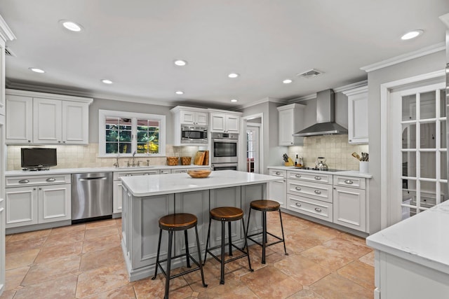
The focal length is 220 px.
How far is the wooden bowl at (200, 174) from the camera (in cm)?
281.4
